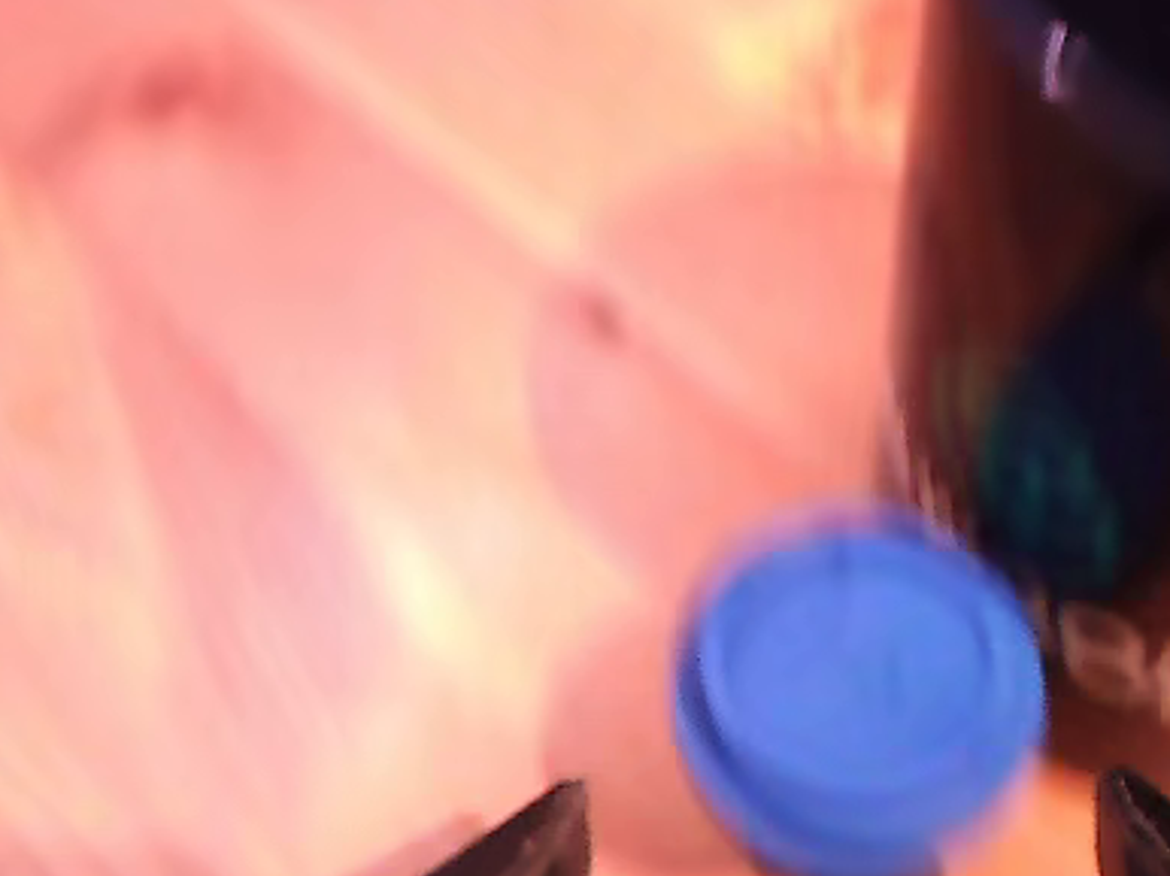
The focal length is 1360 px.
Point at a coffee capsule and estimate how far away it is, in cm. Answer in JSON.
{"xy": [862, 701], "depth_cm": 13.1}
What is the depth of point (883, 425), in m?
0.209
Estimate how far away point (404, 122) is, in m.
0.251
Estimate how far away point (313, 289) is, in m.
0.229
